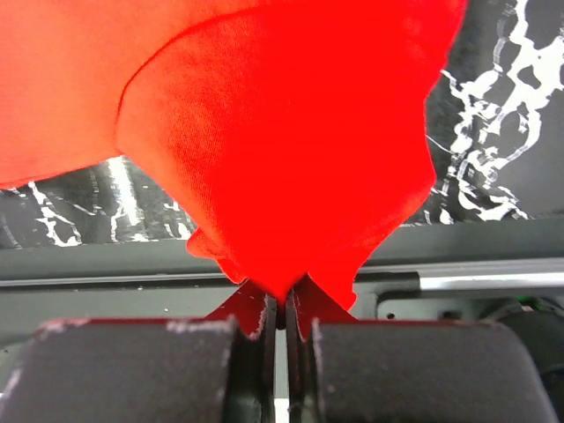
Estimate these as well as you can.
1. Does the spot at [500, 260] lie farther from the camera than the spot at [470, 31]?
yes
